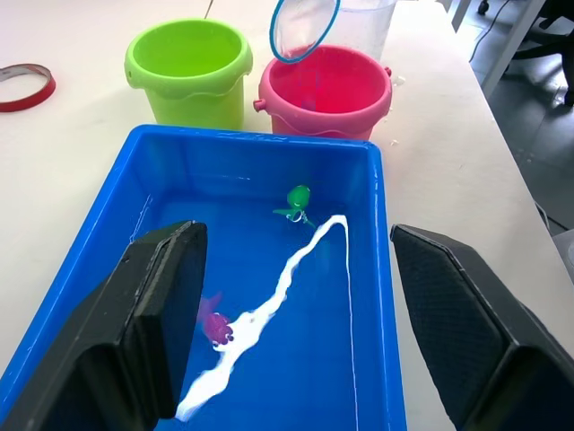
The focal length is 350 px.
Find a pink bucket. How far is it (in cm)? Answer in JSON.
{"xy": [332, 94], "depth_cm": 33.4}
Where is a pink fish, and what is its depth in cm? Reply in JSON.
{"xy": [218, 331], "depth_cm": 23.1}
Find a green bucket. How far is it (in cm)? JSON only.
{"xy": [190, 65], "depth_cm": 35.6}
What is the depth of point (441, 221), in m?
0.32
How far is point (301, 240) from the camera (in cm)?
27.8
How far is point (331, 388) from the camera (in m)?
0.21
